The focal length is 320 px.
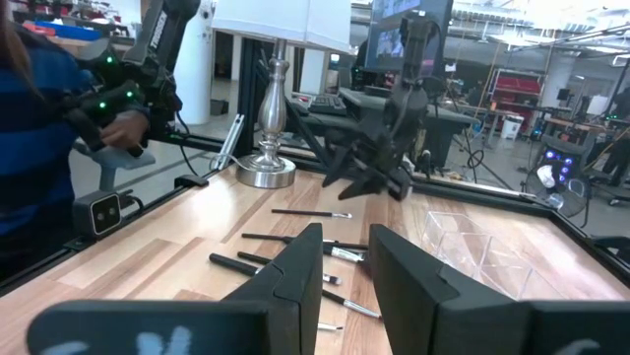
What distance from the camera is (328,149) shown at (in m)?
0.613

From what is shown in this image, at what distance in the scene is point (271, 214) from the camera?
534 mm

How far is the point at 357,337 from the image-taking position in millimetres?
310

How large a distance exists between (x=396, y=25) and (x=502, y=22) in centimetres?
381.1

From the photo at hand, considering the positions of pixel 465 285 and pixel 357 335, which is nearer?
pixel 465 285

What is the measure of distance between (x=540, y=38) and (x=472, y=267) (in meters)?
4.792

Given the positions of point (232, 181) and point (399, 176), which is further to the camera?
point (232, 181)

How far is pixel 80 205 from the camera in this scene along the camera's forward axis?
1.230 feet

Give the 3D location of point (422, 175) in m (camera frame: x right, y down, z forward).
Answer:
(0.268, -0.009, 0.804)

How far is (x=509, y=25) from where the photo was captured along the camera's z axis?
4.053 meters

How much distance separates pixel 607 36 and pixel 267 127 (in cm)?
506.1

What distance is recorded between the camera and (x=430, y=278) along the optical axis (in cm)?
6.7

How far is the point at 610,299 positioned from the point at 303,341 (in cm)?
57.0

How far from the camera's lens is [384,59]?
136.4cm

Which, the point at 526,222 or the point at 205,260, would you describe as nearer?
the point at 205,260

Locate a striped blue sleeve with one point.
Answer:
[40, 128]

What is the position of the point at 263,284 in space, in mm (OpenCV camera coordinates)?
(-11, 21, 64)

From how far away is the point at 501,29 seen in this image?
4.083 meters
